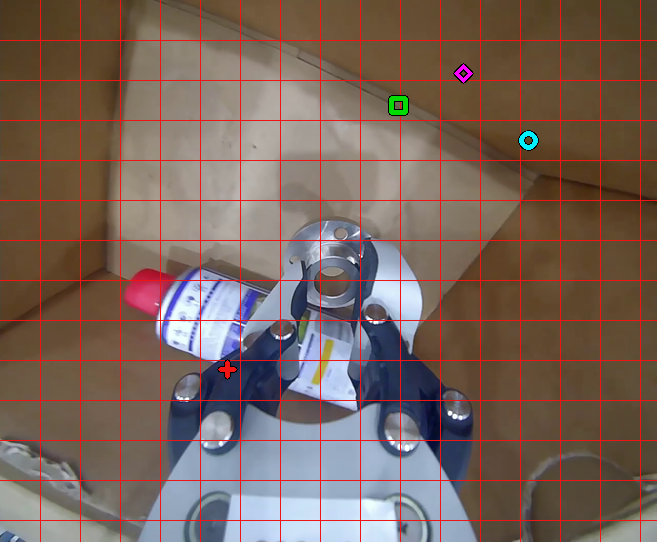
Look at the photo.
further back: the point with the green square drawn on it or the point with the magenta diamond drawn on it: point with the green square drawn on it
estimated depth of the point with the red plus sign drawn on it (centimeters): 7
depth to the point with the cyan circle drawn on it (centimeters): 11
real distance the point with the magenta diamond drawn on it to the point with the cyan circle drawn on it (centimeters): 6
